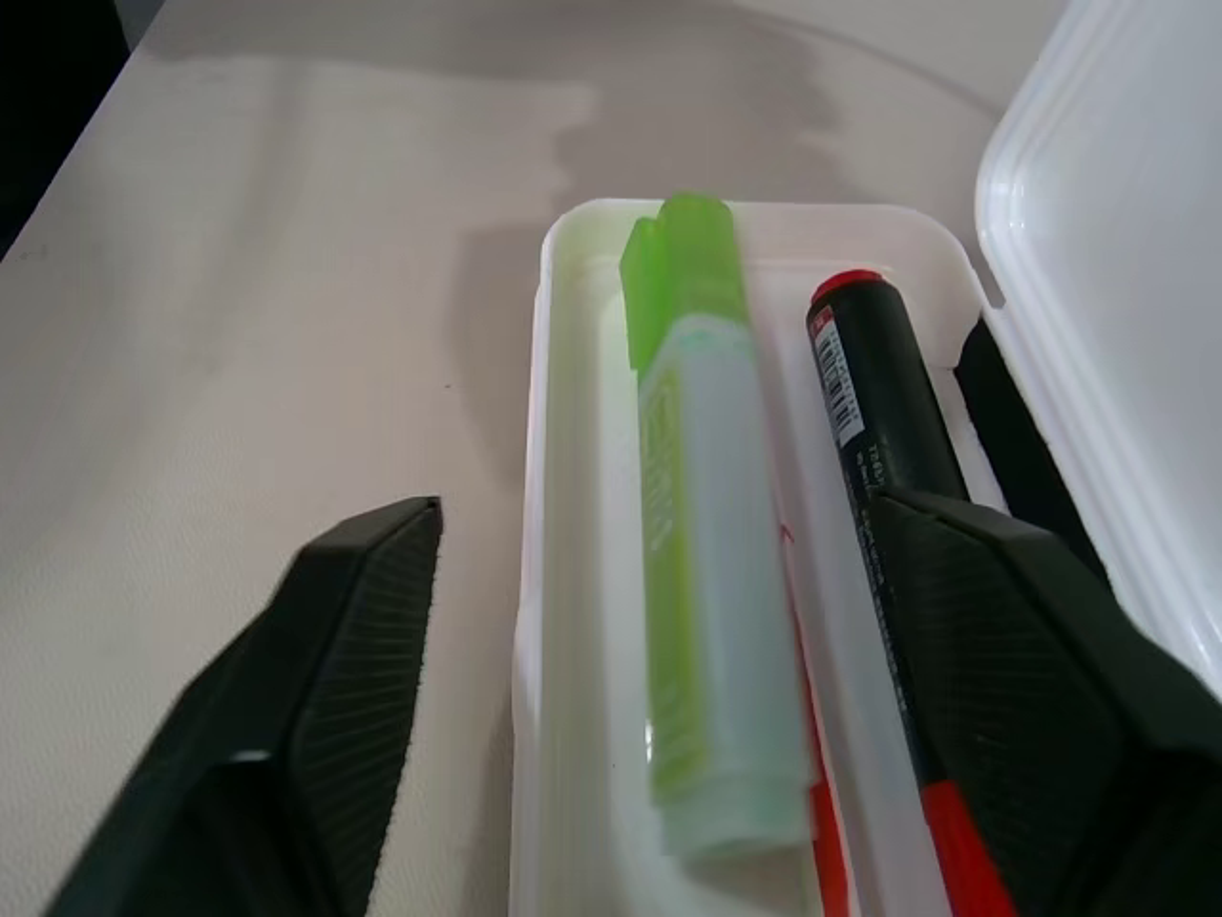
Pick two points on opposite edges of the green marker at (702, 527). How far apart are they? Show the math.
True span ≈ 2.3 cm
Edges: (643, 531), (778, 523)
Span in pixels = √((778 − 643)² + (531 − 523)²) = 135 px
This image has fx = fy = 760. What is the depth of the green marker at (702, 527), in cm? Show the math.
Depth = focal length × true span ÷ span in pixels = 760 × 2.3 ÷ 135 = 12.9 cm
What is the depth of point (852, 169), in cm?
20.4
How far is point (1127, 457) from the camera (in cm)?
12.4
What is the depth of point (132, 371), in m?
0.16
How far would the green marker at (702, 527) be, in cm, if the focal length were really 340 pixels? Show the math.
Depth = focal length × true span ÷ span in pixels = 340 × 2.3 ÷ 135 = 5.8 cm
